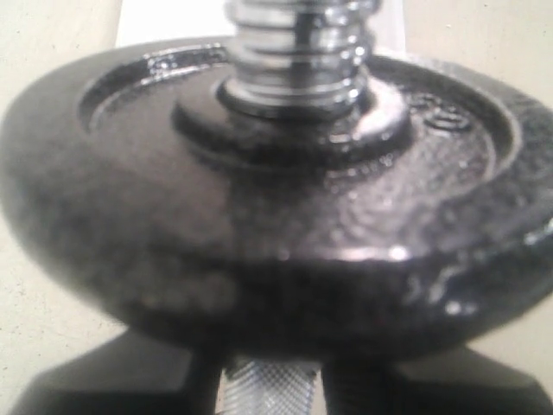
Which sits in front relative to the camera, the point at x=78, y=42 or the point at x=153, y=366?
point at x=153, y=366

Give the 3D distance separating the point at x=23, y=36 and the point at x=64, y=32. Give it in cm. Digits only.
2.8

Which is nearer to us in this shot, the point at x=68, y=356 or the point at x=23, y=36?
point at x=68, y=356

